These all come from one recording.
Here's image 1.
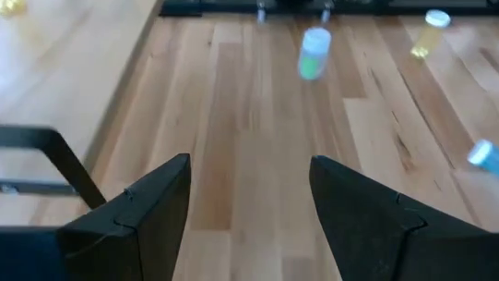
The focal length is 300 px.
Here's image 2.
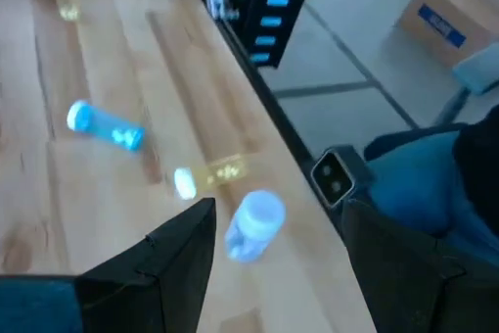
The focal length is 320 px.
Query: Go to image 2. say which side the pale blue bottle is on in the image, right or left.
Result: left
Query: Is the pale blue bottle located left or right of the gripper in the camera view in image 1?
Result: right
